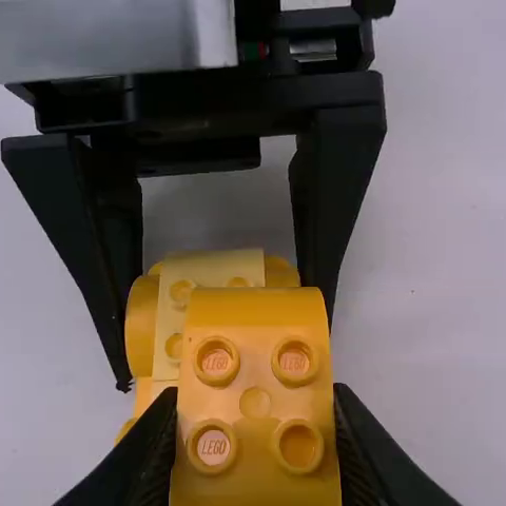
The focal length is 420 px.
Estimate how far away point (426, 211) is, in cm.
18.1
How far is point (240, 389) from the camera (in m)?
0.08
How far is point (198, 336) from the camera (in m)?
0.09
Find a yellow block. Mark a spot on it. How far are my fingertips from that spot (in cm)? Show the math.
Where the fingertips would meet: at (261, 409), depth: about 9.5 cm
Yellow block: at (255, 419), depth: about 8.0 cm
Ahead = object depth - fingertip depth = 8.0 - 9.5 = -1.5 cm
Right of the fingertips: about -0.1 cm
Down from the fingertips: about -0.4 cm
Total distance = sqrt(ahead^2 + right^2 + down^2) = sqrt((-1.5)^2 + (-0.1)^2 + (-0.4)^2) = 1.6 cm
